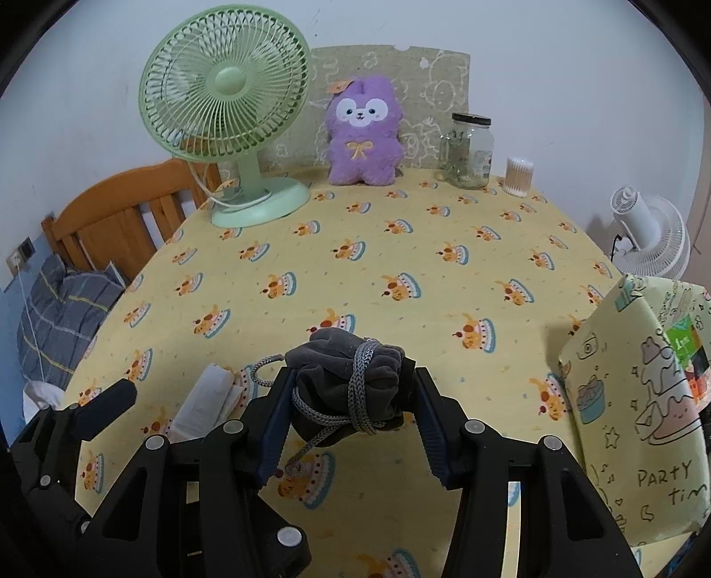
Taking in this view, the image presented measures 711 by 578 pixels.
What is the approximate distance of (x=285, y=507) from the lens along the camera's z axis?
122 millimetres

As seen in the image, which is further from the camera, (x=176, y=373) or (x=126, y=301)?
(x=126, y=301)

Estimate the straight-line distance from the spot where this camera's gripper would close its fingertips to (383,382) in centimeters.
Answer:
2.7

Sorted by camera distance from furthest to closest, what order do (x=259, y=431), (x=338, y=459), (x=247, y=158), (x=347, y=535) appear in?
(x=247, y=158), (x=338, y=459), (x=347, y=535), (x=259, y=431)

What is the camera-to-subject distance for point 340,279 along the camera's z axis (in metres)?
0.263

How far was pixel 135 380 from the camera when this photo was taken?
0.182m

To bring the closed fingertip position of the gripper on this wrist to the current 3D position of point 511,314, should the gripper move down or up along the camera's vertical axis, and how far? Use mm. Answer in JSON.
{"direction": "up", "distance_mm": 28}

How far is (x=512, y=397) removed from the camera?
16.1cm

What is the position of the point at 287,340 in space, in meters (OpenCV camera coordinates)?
(-0.052, 0.028, 0.212)

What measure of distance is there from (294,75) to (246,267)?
0.249 metres

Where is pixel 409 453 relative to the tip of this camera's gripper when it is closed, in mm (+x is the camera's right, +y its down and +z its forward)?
(32, 52, 14)

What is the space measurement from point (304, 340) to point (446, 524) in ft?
0.541

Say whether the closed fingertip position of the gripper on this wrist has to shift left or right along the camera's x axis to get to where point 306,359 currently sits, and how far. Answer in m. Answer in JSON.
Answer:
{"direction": "left", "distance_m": 0.022}

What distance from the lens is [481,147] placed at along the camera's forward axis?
38.0 cm

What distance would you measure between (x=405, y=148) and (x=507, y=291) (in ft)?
1.341

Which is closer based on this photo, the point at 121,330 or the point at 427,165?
the point at 121,330

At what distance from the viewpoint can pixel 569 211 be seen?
1.766 ft

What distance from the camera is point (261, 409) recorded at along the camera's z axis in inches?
3.41

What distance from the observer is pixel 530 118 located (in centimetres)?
40.2

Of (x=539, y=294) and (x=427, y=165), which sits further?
(x=427, y=165)

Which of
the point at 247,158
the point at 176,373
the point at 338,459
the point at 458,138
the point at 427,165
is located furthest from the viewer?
the point at 427,165

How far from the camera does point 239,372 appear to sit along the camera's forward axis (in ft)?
0.629

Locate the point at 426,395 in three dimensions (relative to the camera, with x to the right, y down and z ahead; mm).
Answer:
(27, 34, 96)

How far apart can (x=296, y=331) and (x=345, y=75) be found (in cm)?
49.7

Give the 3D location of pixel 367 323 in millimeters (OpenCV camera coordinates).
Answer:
(11, 15, 220)

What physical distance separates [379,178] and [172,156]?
50.4 centimetres

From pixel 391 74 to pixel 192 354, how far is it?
56.2cm
